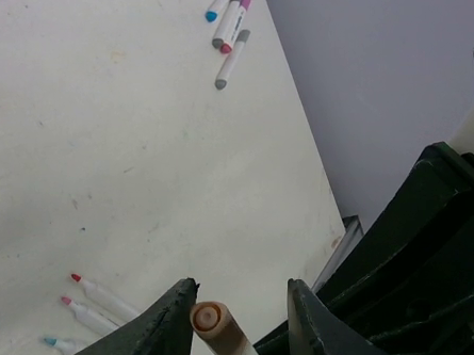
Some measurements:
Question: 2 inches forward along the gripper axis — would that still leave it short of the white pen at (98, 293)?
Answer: Yes

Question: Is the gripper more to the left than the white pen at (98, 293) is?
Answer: No

